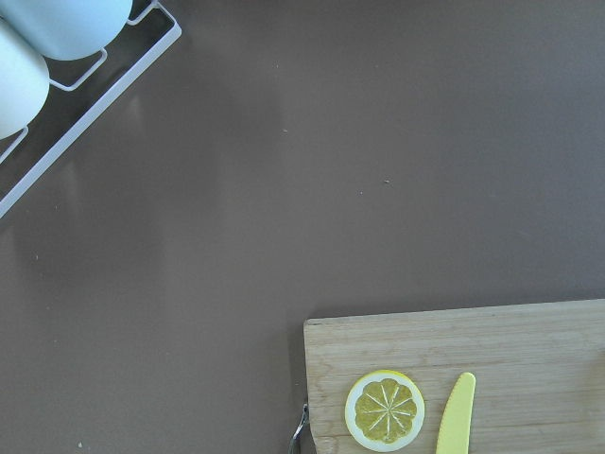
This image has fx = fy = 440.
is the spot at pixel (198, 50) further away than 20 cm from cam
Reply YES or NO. YES
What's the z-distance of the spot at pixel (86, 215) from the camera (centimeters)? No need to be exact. About 36 cm
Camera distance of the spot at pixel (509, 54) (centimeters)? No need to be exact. About 35 cm
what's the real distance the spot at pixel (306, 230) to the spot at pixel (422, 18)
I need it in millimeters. About 196 mm
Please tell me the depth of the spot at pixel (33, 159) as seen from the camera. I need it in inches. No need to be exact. About 14 in
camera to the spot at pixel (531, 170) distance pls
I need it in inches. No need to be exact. About 14 in
